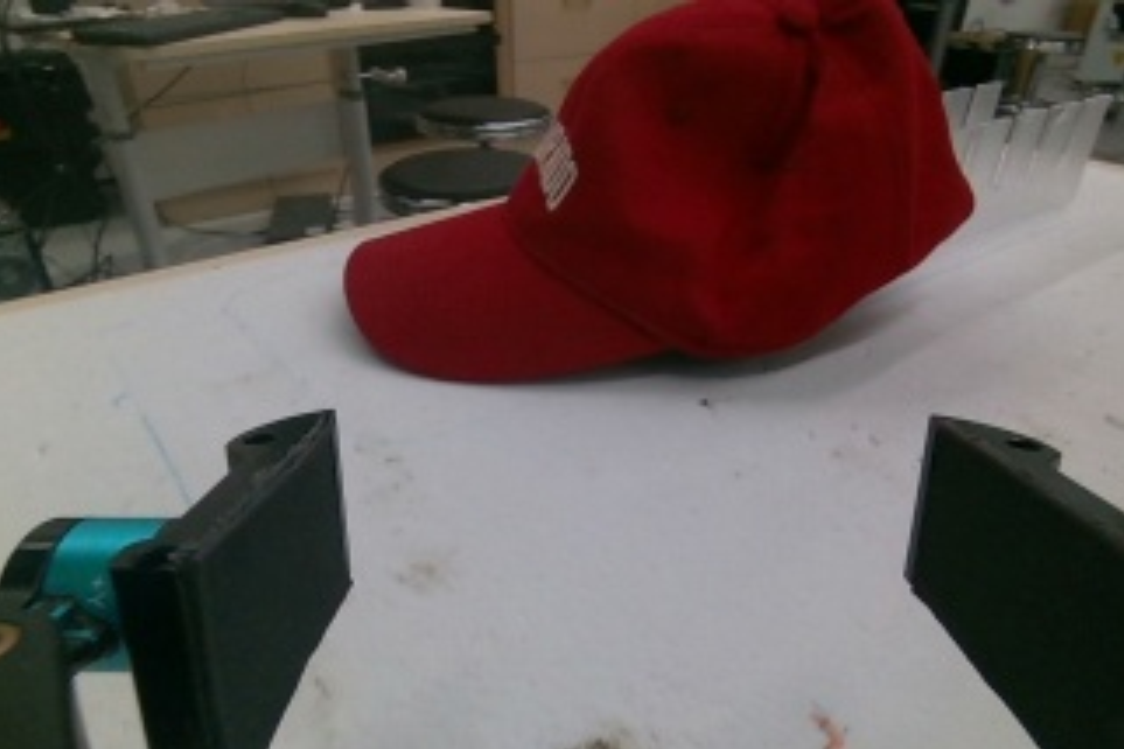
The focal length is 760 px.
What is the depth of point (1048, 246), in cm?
42.4
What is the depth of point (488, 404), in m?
0.28
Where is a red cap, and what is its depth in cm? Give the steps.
Location: (705, 194)
Edges: (432, 377), (919, 47)
Size in the image = √((919 − 432)² + (377 − 47)²) = 588 px
True size ≈ 23.4 cm
Distance = focal length × true size / size in the image = 760 × 23.4 / 588 = 30.2 cm
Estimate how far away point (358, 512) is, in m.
0.23
